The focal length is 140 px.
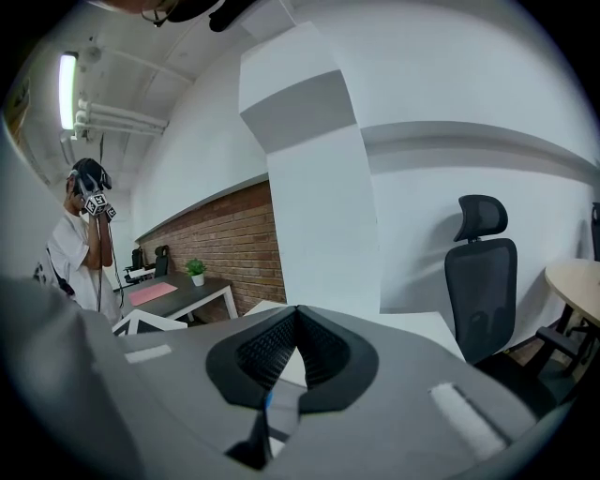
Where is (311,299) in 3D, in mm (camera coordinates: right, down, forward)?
(55, 274, 609)

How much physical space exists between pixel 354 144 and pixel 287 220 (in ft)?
1.293

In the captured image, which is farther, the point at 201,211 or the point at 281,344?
the point at 201,211

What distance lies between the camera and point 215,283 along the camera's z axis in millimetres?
1078

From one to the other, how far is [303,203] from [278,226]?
0.488 ft

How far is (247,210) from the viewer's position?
3.027ft

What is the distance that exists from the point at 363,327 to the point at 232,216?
109.1cm

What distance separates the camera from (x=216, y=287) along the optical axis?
1.010 metres

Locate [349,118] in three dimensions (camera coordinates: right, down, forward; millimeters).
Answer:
(180, -434, 407)

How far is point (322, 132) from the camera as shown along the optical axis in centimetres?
46.7

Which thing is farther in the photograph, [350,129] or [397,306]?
[397,306]

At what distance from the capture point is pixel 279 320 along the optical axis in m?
0.080

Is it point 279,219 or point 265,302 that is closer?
point 279,219

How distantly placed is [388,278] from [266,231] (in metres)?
0.745

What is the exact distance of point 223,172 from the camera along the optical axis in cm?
78.2

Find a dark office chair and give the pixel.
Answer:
(478, 273)

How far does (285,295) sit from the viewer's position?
3.000ft

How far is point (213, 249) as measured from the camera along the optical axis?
3.807 feet
